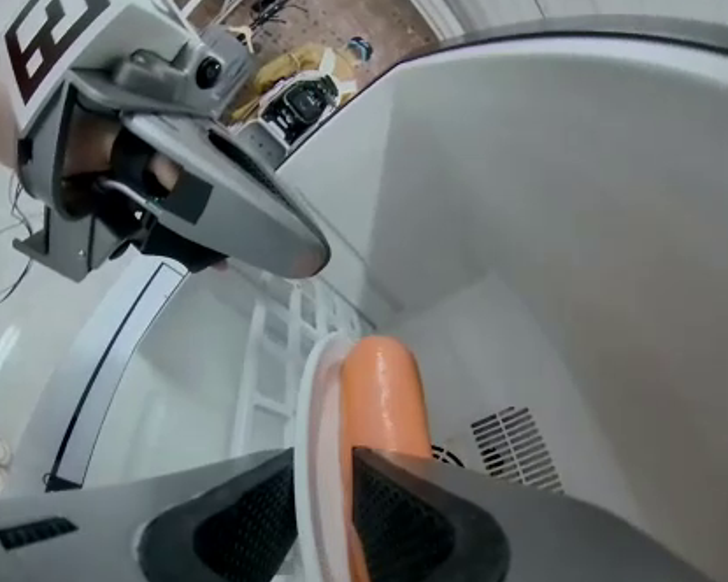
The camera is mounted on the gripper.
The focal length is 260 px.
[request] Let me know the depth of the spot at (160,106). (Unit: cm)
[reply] I'd say 8.2 centimetres.
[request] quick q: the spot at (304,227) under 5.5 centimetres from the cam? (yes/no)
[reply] No.
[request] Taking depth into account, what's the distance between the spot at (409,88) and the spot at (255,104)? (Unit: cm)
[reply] I'd say 156.7 centimetres.
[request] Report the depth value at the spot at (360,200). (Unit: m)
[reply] Depth: 0.204 metres.
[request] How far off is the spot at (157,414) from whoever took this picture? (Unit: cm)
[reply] Estimated at 24.1 centimetres.
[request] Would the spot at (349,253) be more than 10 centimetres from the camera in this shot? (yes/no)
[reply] Yes.
